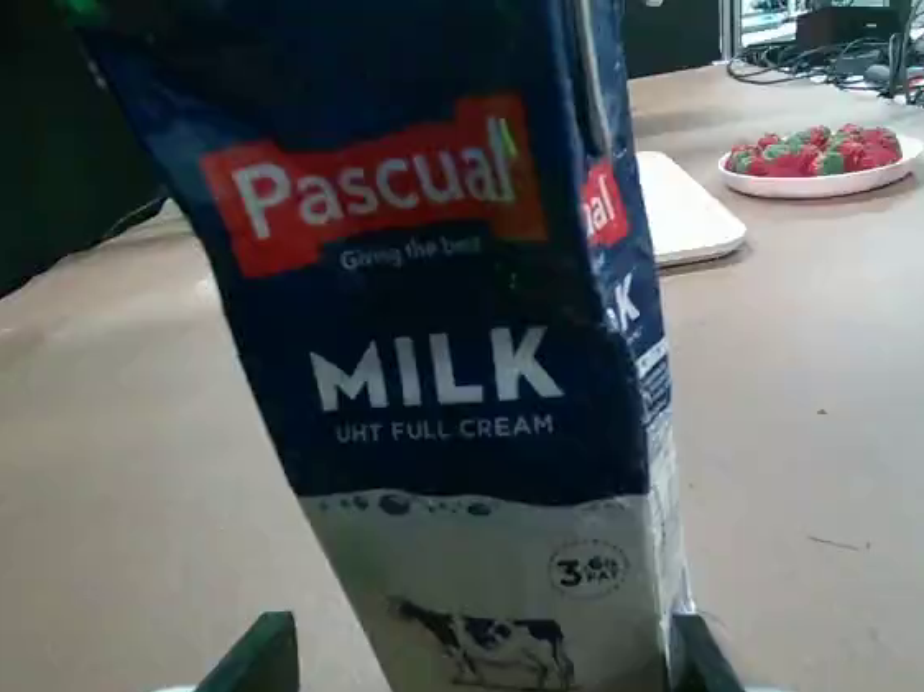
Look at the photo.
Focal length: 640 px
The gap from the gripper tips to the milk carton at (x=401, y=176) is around 10.9 centimeters.
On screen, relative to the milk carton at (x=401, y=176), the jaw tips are lower.
